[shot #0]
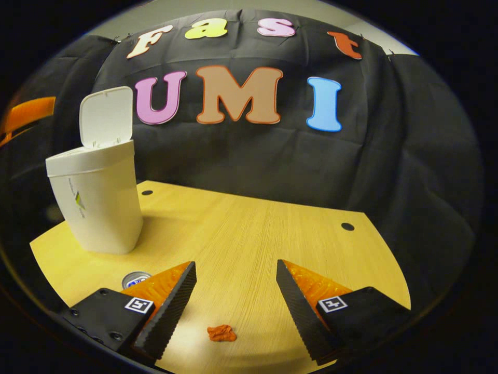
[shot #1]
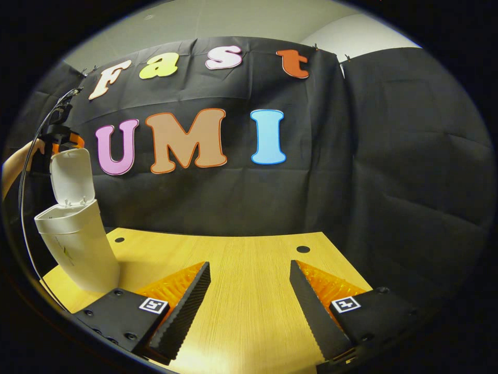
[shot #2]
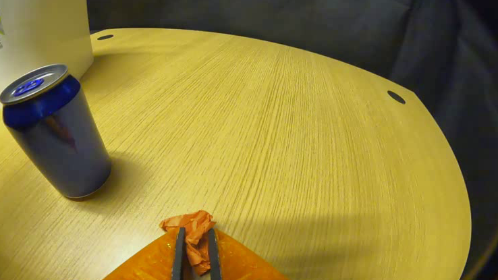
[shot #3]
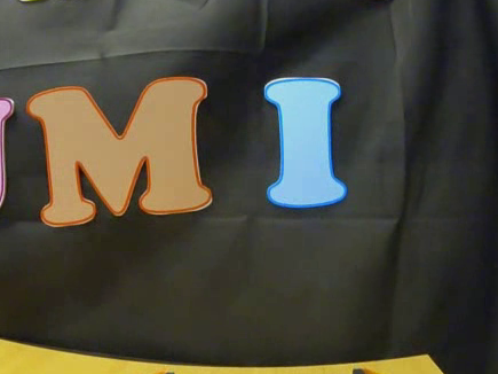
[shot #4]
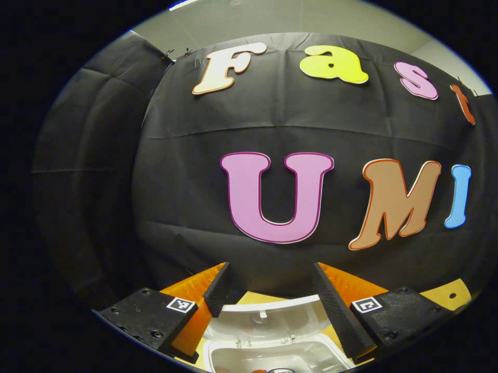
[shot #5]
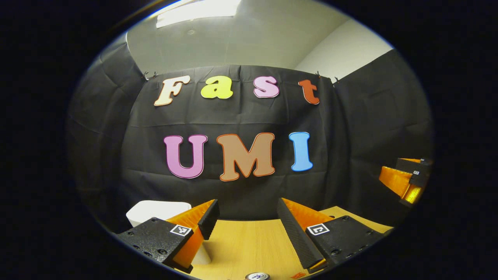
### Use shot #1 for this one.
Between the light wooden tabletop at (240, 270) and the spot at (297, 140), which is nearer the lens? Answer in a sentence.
Looking at the spot at (297, 140) and the light wooden tabletop at (240, 270), what sits nearer the lens is the light wooden tabletop at (240, 270).

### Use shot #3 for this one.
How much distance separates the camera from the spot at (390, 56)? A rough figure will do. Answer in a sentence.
The camera sees the spot at (390, 56) at a depth of 0.75m.

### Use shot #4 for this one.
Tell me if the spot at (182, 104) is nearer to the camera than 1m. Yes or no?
Yes.

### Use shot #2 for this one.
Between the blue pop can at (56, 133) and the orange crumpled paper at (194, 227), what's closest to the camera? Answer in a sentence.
Looking at the blue pop can at (56, 133) and the orange crumpled paper at (194, 227), what sits nearer the lens is the blue pop can.

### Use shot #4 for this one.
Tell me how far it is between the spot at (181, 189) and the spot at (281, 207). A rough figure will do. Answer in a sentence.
The direct distance between the spot at (181, 189) and the spot at (281, 207) works out to 0.34m.

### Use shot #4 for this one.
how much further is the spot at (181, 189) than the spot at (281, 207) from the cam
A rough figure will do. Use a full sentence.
The distance from the camera to the spot at (181, 189) minus the distance to the spot at (281, 207) comes out to 0.09m.

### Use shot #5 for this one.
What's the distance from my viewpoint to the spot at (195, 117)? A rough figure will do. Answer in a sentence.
The estimated depth of the spot at (195, 117) from the camera is 0.70m.

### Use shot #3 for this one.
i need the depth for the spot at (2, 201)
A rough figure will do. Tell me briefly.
The depth of the spot at (2, 201) is 0.71m.

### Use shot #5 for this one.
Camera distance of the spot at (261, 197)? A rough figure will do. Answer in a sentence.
The estimated depth of the spot at (261, 197) from the camera is 0.67m.

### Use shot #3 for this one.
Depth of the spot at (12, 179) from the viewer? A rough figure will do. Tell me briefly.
The spot at (12, 179) appears at a camera distance of 0.71m.

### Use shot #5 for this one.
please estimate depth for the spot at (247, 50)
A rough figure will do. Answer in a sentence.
From the look of it, the spot at (247, 50) is 1.43m from the camera.

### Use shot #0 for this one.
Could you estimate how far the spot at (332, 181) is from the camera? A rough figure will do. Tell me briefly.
From the lens, the spot at (332, 181) is about 0.72m away.

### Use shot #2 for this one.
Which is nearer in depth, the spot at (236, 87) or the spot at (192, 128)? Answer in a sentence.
Of the spot at (236, 87) and the spot at (192, 128), the camera is closer to the spot at (192, 128).

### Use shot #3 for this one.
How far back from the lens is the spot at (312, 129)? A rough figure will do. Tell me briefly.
The spot at (312, 129) sits 0.73m from the camera.

